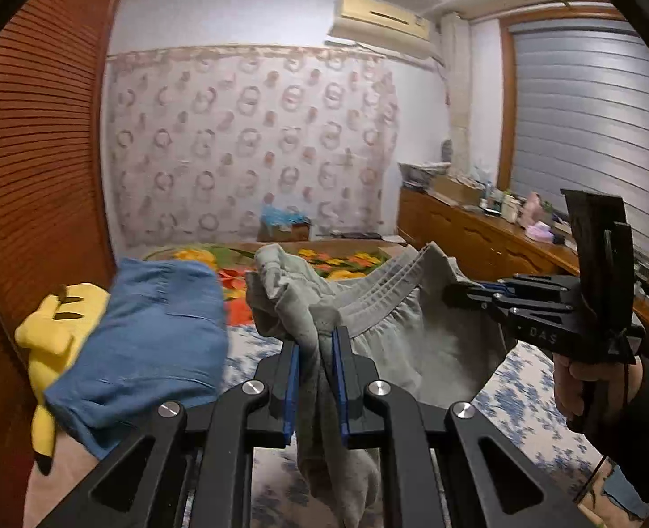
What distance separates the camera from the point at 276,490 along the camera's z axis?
191 mm

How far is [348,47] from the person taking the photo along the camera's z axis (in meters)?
1.655

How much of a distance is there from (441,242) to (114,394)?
1955mm

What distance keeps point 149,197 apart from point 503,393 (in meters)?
2.176

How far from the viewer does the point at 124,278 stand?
10.88 inches

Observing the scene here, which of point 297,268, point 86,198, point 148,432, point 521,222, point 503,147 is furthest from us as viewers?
point 503,147

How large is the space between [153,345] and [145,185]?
195.4cm

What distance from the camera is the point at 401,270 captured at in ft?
0.586

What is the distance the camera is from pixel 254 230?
2040 millimetres

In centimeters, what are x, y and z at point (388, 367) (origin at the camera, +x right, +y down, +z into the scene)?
(3.6, 5.7, 14.4)

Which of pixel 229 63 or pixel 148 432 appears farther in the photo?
pixel 229 63

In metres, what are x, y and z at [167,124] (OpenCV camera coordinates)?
(-1.086, -0.986, 1.533)

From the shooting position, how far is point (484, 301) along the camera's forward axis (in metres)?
0.175

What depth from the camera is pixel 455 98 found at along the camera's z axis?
1.755 metres

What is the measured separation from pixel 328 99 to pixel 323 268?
4.437 ft

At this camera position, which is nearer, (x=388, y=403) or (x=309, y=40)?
(x=388, y=403)

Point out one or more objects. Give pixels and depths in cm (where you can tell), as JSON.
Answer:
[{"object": "yellow plush", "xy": [56, 321]}, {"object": "cluttered wooden counter", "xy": [480, 232], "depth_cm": 146.8}]

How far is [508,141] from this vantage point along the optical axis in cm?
152.3
